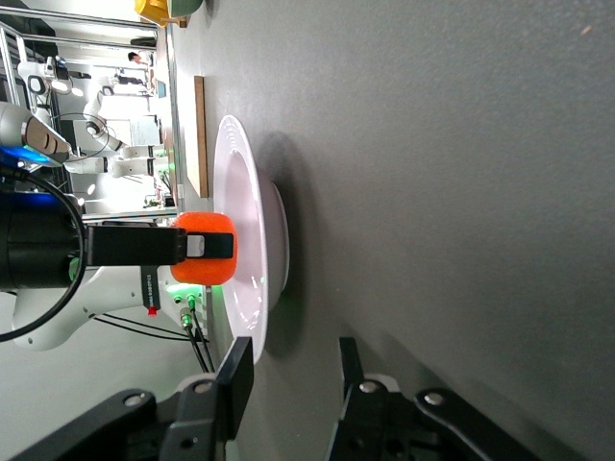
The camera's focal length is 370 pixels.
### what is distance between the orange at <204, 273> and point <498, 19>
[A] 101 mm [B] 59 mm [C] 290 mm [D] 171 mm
[C]

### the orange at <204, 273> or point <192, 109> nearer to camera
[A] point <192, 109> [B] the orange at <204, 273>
[B]

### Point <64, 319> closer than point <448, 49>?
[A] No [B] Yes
[A]

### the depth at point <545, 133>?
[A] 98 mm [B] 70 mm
[A]

